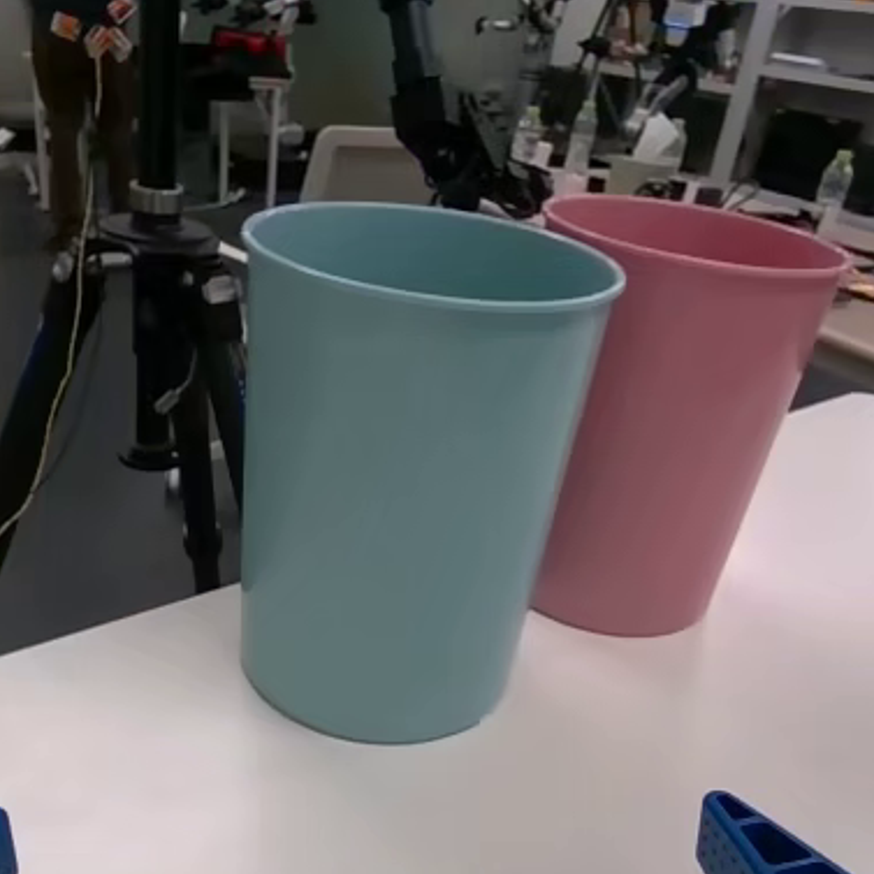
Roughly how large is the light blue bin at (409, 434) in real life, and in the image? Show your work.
Actual size ≈ 26.4 cm
Edge pixels: (430, 738), (435, 210)
Size in pixels = sqrt((435 - 430)^2 + (738 - 210)^2) = 528 px
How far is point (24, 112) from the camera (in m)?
4.92
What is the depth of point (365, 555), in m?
0.39
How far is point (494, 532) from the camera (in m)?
0.39
